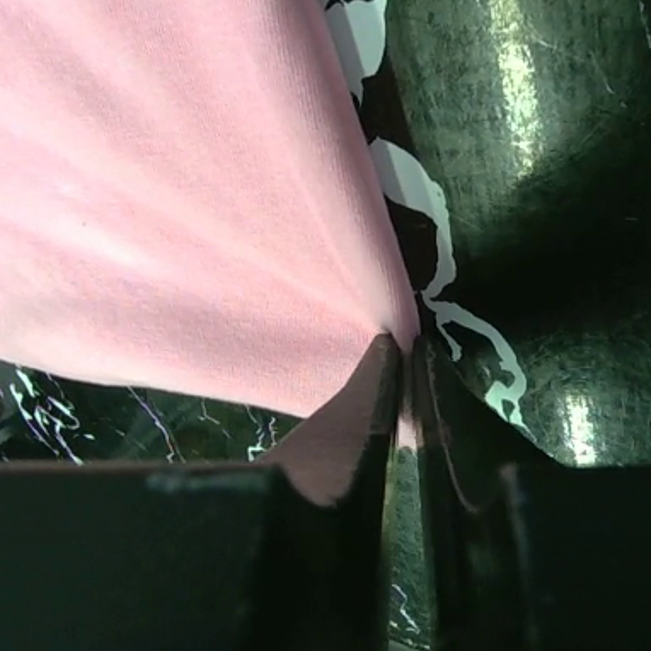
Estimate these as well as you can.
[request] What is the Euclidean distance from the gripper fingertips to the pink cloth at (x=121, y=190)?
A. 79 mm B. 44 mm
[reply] A
